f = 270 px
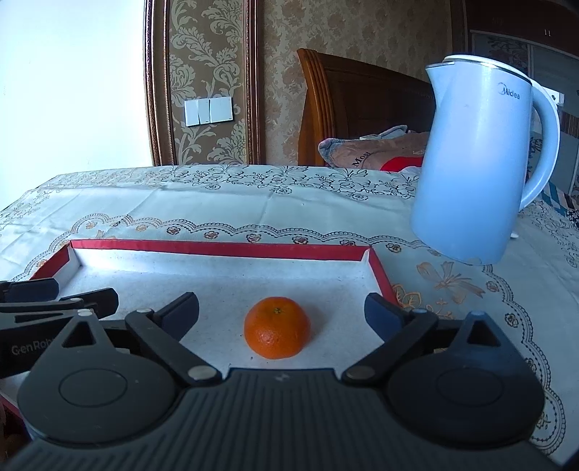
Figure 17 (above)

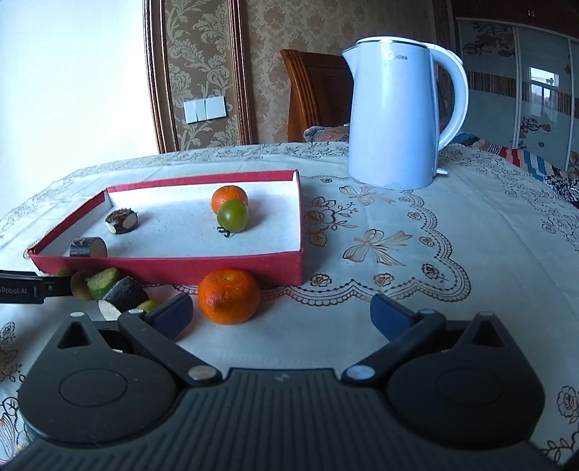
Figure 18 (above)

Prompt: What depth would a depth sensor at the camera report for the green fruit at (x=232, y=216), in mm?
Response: ~274 mm

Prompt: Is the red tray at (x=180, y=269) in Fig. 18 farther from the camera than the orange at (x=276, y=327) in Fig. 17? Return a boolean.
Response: true

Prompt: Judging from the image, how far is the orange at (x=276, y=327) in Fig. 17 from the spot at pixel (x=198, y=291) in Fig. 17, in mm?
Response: ~96 mm

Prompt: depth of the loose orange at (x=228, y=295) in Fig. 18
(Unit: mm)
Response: ~171 mm

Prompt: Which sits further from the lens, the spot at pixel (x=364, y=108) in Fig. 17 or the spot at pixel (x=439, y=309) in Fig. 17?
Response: the spot at pixel (x=364, y=108) in Fig. 17

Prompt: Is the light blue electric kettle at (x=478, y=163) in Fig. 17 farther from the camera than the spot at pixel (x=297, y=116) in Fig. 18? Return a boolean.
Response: false

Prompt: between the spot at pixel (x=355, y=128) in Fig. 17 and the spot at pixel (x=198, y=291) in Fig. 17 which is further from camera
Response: the spot at pixel (x=355, y=128) in Fig. 17

